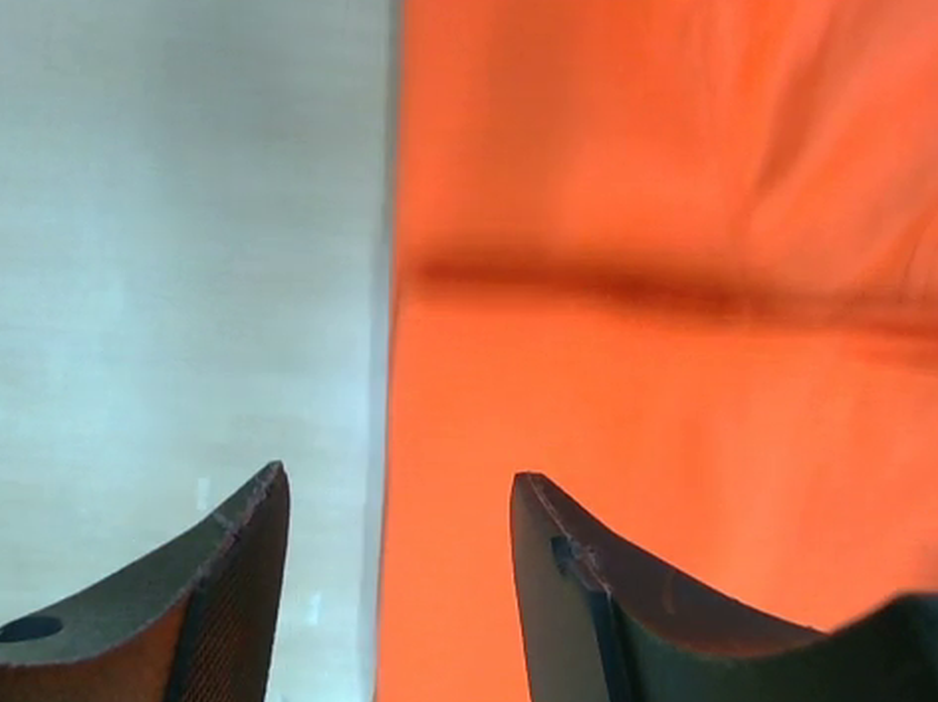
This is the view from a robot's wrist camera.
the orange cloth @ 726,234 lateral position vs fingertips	right by 9.0 centimetres
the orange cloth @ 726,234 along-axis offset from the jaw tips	9.1 centimetres
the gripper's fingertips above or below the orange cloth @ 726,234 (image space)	below
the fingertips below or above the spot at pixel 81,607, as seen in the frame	above
